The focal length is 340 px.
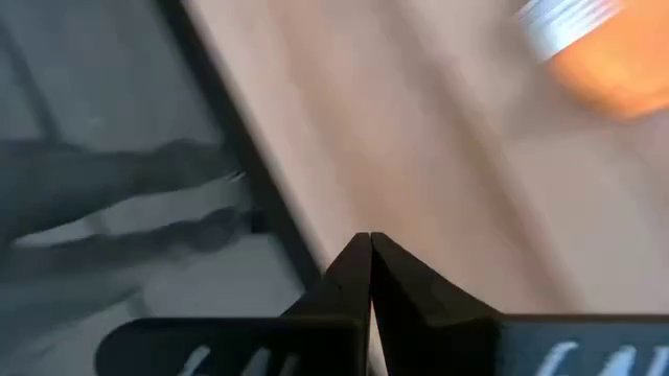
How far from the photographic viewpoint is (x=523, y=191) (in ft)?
0.434

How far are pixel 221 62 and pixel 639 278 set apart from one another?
20.5 centimetres

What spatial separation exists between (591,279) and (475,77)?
0.089 metres

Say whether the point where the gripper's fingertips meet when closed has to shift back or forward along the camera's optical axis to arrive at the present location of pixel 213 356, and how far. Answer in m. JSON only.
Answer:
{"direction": "back", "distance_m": 0.074}

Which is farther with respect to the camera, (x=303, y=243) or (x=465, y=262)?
(x=303, y=243)

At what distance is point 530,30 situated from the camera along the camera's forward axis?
0.403 feet

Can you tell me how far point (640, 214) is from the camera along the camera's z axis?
0.391 feet

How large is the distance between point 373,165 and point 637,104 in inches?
3.79

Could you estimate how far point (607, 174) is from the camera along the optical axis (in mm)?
121

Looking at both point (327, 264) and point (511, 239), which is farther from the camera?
point (327, 264)

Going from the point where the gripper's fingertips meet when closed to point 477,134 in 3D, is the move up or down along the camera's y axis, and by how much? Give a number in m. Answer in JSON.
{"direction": "up", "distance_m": 0.040}

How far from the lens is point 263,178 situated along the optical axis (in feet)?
0.576

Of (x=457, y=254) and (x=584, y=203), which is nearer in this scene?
(x=584, y=203)

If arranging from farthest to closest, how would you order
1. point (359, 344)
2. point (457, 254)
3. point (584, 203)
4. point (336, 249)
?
point (336, 249) → point (457, 254) → point (584, 203) → point (359, 344)

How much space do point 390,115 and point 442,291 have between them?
0.096 metres

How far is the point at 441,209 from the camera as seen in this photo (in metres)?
0.145

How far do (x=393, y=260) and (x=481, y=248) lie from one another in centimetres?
7.5

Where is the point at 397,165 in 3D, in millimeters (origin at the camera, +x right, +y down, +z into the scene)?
(25, -10, 149)

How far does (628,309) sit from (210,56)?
0.216 metres

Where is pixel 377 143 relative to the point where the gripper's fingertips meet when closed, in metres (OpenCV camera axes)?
(0.006, -0.038, 0.042)

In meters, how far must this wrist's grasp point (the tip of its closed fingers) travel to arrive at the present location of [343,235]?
0.056

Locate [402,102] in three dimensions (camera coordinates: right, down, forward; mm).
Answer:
(26, -36, 144)

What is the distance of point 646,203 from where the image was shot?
0.118 m

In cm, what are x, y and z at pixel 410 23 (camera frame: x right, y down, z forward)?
(2.9, -6.8, 13.8)

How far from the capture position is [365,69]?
0.148 meters

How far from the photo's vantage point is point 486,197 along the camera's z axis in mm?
138

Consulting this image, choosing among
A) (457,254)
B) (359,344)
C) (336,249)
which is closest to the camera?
(359,344)
